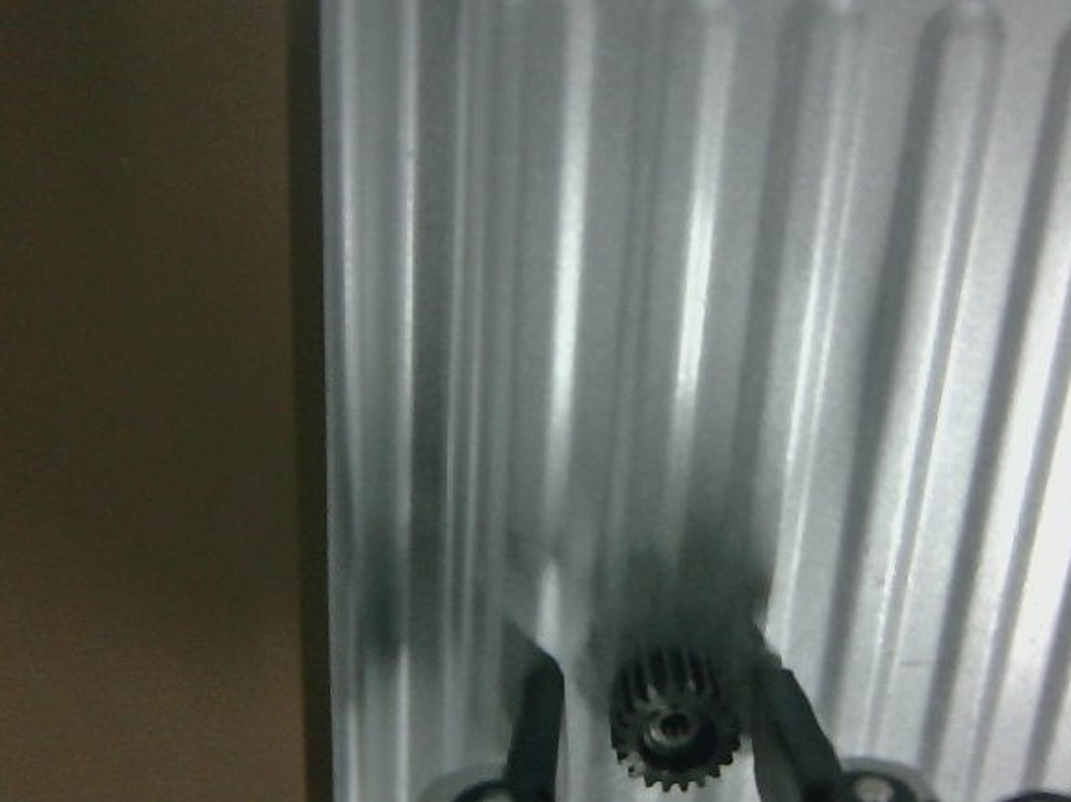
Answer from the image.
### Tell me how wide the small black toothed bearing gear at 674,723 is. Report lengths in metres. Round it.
about 0.02 metres

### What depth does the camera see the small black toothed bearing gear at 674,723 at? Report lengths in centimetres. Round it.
about 15 centimetres

